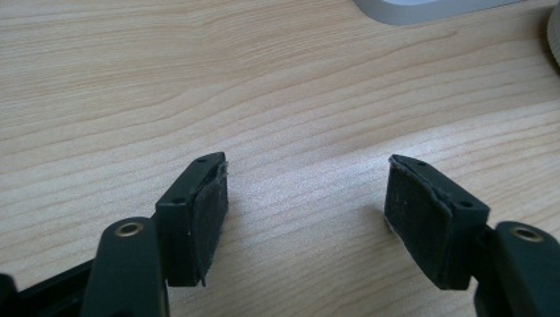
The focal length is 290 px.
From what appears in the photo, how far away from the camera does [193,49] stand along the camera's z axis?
0.500ft

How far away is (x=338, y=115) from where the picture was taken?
132 mm

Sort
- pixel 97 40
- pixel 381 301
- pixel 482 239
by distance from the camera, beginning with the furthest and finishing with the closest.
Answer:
1. pixel 97 40
2. pixel 381 301
3. pixel 482 239

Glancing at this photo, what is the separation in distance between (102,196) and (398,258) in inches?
4.43

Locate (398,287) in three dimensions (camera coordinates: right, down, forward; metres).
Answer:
(0.040, 0.043, 0.096)

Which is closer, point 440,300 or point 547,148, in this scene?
point 440,300

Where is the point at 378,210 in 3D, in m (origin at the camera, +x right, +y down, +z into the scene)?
(0.038, 0.020, 0.109)

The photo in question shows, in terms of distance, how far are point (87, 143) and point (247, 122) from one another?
0.069m

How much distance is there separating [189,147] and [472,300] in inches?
4.57

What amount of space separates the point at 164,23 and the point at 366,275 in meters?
0.165

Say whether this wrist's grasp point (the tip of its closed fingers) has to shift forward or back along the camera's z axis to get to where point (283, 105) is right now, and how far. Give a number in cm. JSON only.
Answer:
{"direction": "forward", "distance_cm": 2.1}

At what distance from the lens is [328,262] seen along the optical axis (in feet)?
0.327

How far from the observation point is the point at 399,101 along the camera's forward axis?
5.40 inches

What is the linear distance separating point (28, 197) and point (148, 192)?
0.045m

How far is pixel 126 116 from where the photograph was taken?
129 millimetres

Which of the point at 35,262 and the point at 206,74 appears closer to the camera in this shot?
the point at 35,262

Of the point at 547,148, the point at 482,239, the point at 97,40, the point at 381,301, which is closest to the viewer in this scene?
the point at 482,239

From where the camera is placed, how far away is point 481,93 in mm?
141

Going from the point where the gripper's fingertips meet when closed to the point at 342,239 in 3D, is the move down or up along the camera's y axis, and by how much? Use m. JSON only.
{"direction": "down", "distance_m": 0.022}

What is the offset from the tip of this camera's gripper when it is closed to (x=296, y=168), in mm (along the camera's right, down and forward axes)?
(-3, -3, 4)

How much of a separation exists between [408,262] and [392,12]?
0.446 feet

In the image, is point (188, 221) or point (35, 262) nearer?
point (188, 221)

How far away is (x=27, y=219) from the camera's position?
0.104 m

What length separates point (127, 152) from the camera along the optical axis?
4.72 inches

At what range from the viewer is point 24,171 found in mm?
114

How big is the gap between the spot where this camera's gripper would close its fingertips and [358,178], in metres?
0.022

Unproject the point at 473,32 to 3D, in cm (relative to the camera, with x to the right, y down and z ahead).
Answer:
(11.2, -7.3, 16.5)
